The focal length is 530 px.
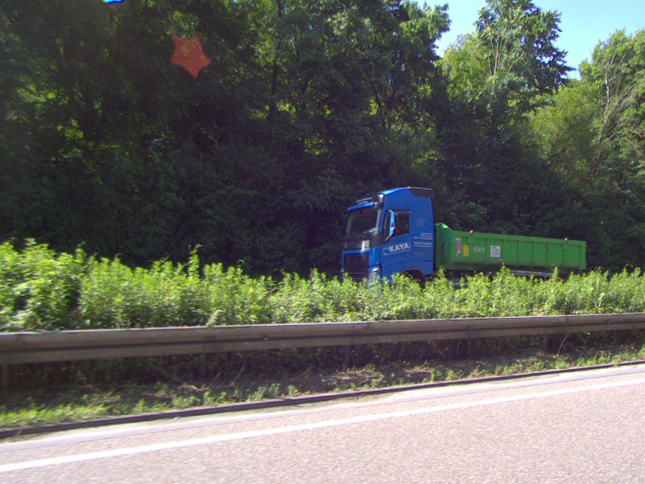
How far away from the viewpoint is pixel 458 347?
8448mm

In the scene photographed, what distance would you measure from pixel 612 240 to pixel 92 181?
1246 inches

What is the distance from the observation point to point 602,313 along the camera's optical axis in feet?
30.8

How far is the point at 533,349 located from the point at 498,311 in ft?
2.98

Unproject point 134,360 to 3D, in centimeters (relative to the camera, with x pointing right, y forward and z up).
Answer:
(-220, 649, -135)

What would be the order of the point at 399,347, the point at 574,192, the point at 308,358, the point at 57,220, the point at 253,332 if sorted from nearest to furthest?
the point at 253,332 < the point at 308,358 < the point at 399,347 < the point at 57,220 < the point at 574,192

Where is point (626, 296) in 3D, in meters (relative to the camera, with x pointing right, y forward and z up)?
(6.53, 10.76, -1.12)

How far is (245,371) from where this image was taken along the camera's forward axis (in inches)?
278

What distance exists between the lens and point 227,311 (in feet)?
23.2

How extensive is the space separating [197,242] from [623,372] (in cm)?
2103

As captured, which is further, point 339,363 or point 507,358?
point 507,358

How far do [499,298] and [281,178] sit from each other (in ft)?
60.6

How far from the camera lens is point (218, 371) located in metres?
7.06

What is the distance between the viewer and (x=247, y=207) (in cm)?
2394

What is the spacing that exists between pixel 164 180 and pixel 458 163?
16.6 m

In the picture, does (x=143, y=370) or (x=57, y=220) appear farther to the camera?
(x=57, y=220)

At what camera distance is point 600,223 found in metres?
35.3

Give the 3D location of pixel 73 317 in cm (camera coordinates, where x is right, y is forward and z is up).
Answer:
(-282, 639, -84)

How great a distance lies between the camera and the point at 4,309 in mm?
6223

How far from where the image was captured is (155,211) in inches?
896

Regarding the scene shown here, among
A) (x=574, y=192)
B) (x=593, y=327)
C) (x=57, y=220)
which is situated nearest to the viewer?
(x=593, y=327)

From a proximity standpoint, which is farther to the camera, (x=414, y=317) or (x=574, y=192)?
(x=574, y=192)

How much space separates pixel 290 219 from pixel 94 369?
19.4 m
